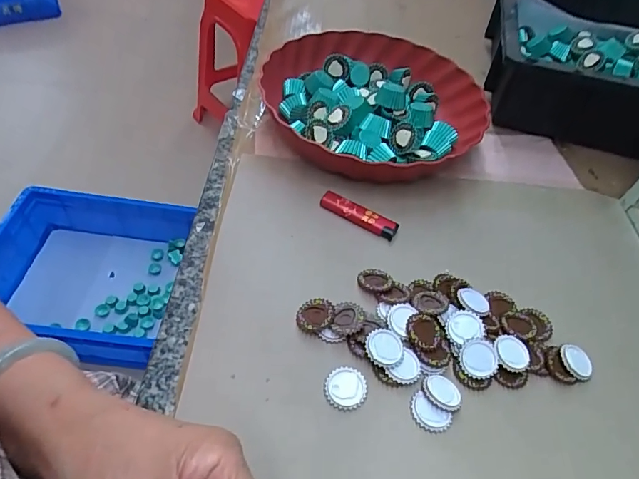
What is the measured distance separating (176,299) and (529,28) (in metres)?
0.674

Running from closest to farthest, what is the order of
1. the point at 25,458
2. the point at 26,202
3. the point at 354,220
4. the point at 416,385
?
1. the point at 25,458
2. the point at 416,385
3. the point at 354,220
4. the point at 26,202

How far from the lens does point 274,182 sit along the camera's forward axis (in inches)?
17.64

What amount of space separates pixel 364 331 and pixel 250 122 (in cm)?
28.8

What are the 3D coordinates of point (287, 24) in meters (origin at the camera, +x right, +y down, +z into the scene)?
(-0.052, -0.343, 0.703)

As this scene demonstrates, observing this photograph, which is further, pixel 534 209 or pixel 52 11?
pixel 52 11

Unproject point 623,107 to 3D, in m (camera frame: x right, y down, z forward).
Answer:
(0.343, -0.148, 0.497)

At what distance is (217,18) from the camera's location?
1.456 metres

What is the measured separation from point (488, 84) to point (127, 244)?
108.5 centimetres

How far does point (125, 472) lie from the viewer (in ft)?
0.625

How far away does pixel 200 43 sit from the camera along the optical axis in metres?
1.730

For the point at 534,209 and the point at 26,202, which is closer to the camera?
the point at 534,209

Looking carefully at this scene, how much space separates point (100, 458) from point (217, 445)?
0.164 feet

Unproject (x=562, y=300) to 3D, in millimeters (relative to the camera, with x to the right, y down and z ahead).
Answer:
(252, 63, 456)

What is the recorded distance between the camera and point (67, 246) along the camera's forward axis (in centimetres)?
130.0

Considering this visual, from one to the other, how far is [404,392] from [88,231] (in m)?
1.246

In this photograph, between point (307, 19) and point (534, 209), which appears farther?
point (307, 19)

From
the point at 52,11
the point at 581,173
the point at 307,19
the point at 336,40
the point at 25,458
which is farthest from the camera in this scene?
the point at 52,11

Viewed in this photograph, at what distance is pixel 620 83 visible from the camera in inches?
18.70

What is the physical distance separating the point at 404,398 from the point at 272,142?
0.297 metres

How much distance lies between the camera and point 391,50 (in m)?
0.600

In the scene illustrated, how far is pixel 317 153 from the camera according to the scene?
0.423 meters

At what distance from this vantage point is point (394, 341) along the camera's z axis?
12.56 inches
